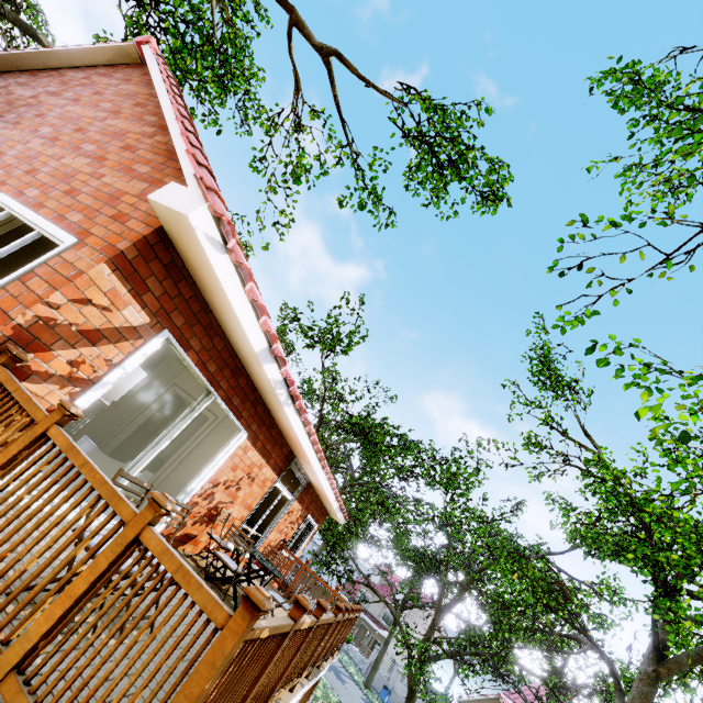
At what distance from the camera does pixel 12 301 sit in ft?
9.70

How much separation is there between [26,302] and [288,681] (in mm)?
4641

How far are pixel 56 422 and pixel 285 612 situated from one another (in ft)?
26.7

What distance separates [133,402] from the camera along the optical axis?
939 cm

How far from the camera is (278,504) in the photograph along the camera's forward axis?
14.2 metres

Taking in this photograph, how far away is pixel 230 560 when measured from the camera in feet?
18.1

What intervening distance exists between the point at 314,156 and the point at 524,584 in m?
15.1

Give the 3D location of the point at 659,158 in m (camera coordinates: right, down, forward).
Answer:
(5.43, -3.40, 6.19)

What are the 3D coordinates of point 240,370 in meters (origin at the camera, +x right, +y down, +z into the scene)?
(-1.73, 0.30, 5.46)

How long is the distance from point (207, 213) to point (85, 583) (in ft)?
9.05

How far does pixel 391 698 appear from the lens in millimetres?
30250

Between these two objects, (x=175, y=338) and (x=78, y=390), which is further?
(x=175, y=338)

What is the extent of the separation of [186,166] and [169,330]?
176cm

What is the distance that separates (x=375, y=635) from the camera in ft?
126

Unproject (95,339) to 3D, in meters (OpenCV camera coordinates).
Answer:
(-2.51, -0.11, 3.44)

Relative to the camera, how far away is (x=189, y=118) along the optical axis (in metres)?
4.65

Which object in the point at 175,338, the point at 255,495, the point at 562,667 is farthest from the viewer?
the point at 562,667

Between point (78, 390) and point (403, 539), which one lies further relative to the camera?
point (403, 539)

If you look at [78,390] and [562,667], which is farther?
[562,667]

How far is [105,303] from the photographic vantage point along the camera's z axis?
3.37 metres

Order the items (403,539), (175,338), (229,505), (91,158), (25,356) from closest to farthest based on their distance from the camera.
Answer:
1. (25,356)
2. (175,338)
3. (91,158)
4. (229,505)
5. (403,539)

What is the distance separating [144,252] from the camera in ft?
11.3

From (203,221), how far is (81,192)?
205 cm
